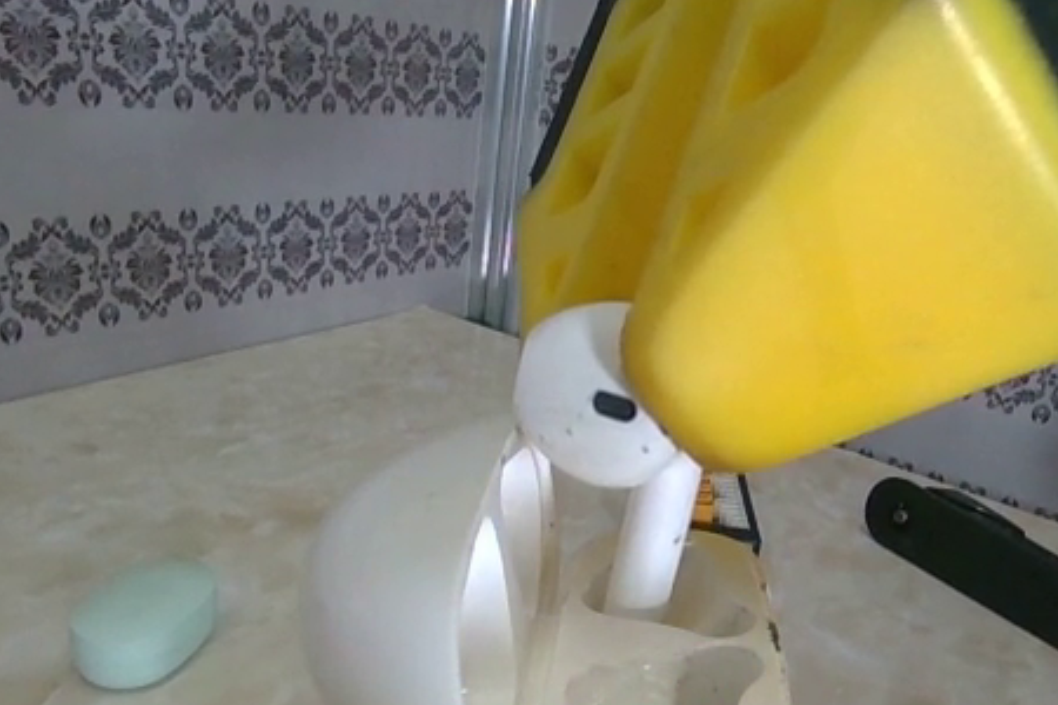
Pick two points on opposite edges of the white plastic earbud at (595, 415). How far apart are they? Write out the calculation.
True size: about 2.7 cm
Opposite edges: (552, 318), (672, 589)
Size in the image = sqrt((672 - 552)^2 + (589 - 318)^2) = 296 px
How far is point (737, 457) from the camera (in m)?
0.075
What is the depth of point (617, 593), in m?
0.085
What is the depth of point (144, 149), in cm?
57.0
